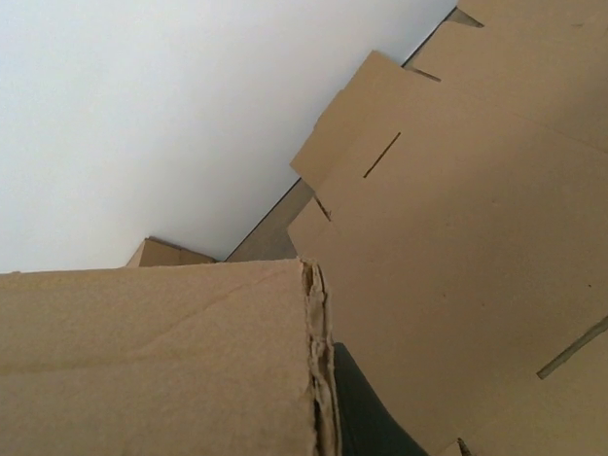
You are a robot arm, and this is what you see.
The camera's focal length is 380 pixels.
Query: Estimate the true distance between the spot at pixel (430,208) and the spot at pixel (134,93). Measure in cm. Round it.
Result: approx. 38 cm
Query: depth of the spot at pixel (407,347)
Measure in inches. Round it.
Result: approx. 11 in
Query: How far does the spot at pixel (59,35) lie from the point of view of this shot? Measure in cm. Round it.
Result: approx. 41 cm
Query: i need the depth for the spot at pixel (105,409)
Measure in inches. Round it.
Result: approx. 2 in
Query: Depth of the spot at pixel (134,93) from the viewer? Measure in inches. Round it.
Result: approx. 18 in
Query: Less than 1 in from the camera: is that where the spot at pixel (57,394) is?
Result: no
